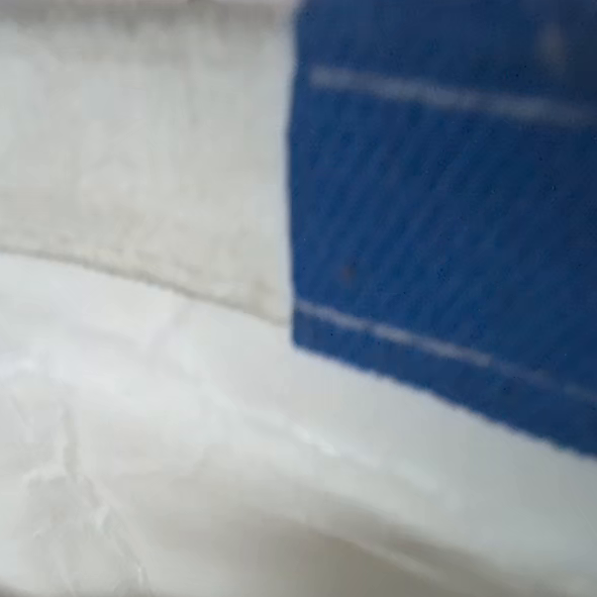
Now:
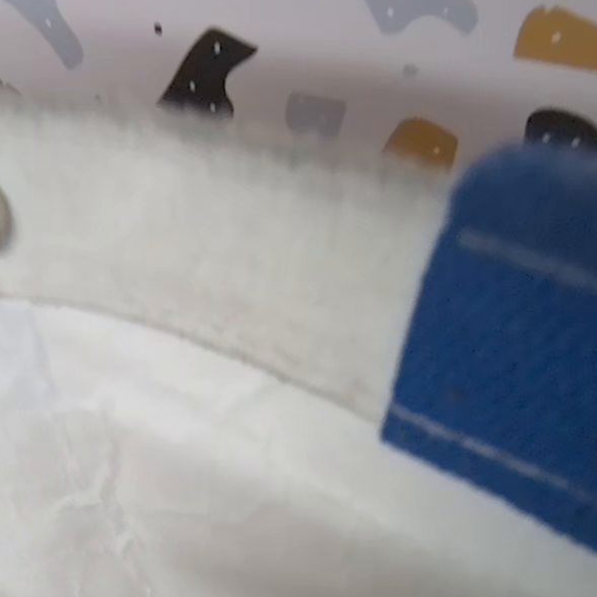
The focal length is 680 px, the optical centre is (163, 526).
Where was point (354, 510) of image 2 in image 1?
[294, 436]
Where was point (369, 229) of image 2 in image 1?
[223, 92]
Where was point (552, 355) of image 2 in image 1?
[435, 199]
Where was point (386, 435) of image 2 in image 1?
[298, 339]
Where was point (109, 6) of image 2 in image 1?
out of view
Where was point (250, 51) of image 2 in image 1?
hidden
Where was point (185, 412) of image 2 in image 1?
[113, 348]
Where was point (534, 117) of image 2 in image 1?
hidden
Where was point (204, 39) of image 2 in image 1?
hidden
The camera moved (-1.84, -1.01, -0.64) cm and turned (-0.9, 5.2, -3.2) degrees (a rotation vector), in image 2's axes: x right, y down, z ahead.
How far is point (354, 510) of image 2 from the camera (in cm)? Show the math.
Match in image 1: (294, 436)
Lens distortion: small
Corrected for the turn = (294, 436) rotated by (0.9, -5.2, 3.2) degrees = (236, 432)
Shift in x = 236 - 354 = -118 px
Pixels from centre = 236 - 163 = 73 px
Depth = (focal length * move right - pixels from centre * move ahead) / shift = (680 * (-1.84) - 73 * (-0.64)) / (-118) = (-1251.2 - (-46.72)) / (-118) = -1204.48 / (-118) = 10.2 cm
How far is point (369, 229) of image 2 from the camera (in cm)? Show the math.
Match in image 1: (223, 92)
Lens distortion: small, but non-square pixels can throw off triangulation
Depth by eye ≈ 6.8 cm
